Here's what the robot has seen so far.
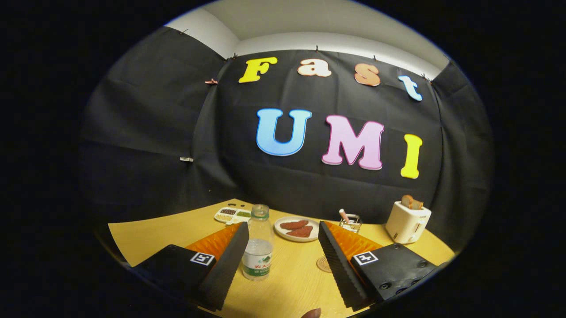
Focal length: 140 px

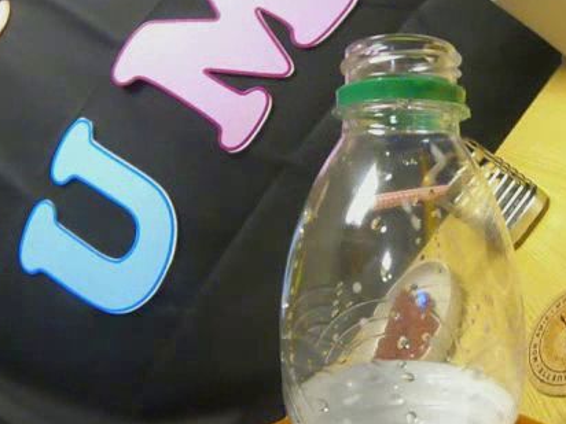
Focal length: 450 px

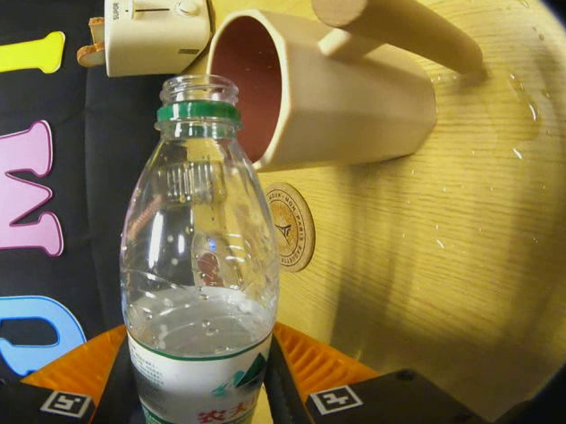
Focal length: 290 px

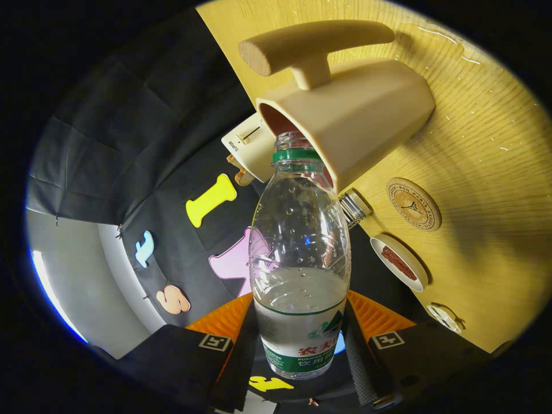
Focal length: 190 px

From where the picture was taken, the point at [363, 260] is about 61.1 centimeters away.
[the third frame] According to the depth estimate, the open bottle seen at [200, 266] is 9.0 centimeters from the camera.
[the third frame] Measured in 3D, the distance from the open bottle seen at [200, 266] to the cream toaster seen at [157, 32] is 38.4 centimeters.
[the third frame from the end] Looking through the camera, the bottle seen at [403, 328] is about 8.8 centimeters away.
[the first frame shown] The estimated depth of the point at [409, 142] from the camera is 63.2 centimeters.
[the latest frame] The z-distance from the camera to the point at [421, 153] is 14.1 centimeters.
